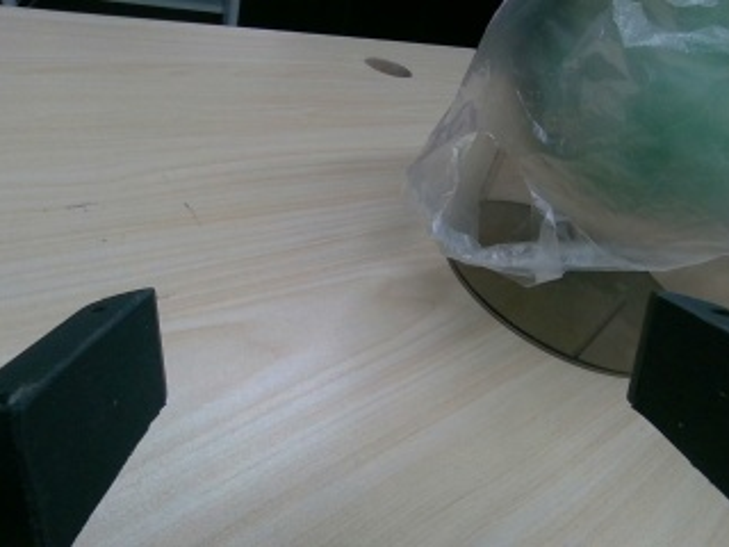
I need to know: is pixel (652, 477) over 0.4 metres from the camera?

No

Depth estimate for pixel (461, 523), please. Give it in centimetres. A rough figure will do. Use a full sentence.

From the viewpoint of this photo, pixel (461, 523) is 15 centimetres away.

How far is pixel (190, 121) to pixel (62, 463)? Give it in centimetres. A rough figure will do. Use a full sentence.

Pixel (62, 463) lies at a distance from pixel (190, 121) of about 27 centimetres.

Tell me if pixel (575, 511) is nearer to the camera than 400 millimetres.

Yes

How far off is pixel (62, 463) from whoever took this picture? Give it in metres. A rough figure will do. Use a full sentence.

Looking through the camera, pixel (62, 463) is about 0.06 metres away.

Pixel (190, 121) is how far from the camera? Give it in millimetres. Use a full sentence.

Pixel (190, 121) appears at a camera distance of 299 millimetres.

